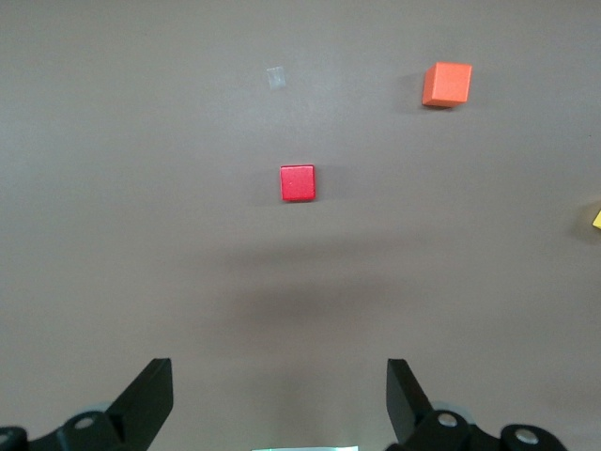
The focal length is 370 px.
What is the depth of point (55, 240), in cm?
59.6
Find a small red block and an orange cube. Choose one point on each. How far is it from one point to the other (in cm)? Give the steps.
Small red block: at (297, 178), depth ~ 53.0 cm
Orange cube: at (447, 79), depth ~ 49.7 cm
Difference across the image ~ 24.6 cm
Depth difference = 53.0 - 49.7 = 3.3 cm
Total distance = sqrt(difference across the image**2 + depth difference**2) = sqrt(24.6**2 + 3.3**2) = 24.8 cm
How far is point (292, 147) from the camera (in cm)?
56.2
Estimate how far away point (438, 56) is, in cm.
53.3
